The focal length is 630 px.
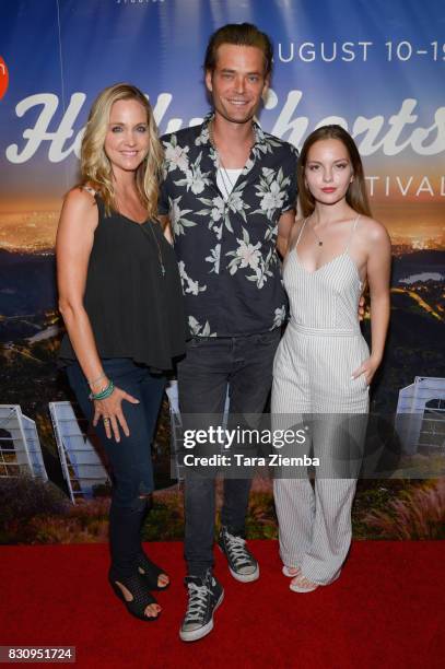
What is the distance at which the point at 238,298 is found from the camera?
216 cm

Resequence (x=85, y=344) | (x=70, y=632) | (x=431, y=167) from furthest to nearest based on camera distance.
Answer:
(x=431, y=167)
(x=70, y=632)
(x=85, y=344)

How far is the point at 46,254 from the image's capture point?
104 inches

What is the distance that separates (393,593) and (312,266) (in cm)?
126

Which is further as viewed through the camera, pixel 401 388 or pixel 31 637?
pixel 401 388

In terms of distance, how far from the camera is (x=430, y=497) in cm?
282

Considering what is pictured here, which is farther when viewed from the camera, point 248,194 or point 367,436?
point 367,436

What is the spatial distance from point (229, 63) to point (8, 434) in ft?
5.91

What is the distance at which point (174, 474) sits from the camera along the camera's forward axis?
287 centimetres

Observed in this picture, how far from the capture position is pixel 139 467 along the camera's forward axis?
2.02 metres

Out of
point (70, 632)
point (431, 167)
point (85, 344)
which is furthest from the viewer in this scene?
point (431, 167)

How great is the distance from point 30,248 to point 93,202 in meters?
0.96

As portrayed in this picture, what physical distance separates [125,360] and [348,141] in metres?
0.99

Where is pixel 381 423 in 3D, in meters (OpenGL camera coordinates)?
(0.70, -0.39, -2.79)

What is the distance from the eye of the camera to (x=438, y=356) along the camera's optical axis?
272 centimetres

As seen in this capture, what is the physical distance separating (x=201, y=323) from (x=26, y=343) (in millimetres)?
961

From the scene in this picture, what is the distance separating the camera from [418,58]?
250 cm

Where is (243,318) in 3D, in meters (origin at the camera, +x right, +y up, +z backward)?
(0.07, 0.05, -2.16)

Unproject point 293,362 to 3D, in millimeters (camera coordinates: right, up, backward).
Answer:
(241, -94, -2148)

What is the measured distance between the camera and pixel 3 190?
103 inches

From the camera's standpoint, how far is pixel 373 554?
2.65 meters

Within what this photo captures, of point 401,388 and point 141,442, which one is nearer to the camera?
point 141,442

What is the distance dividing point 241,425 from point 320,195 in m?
0.92
